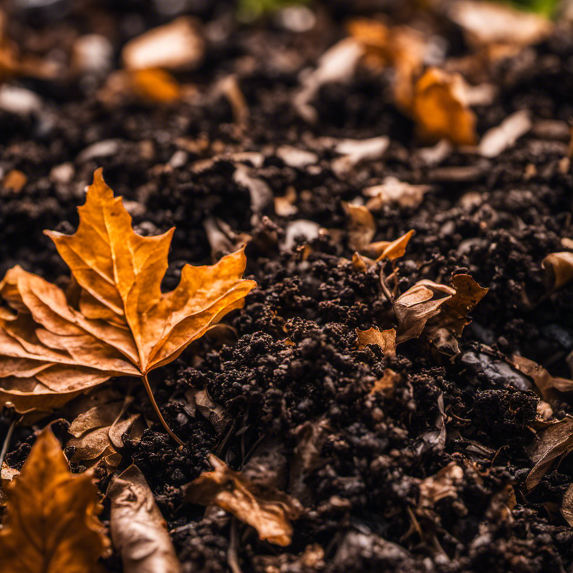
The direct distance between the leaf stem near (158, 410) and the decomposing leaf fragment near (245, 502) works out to 4.5 cm.
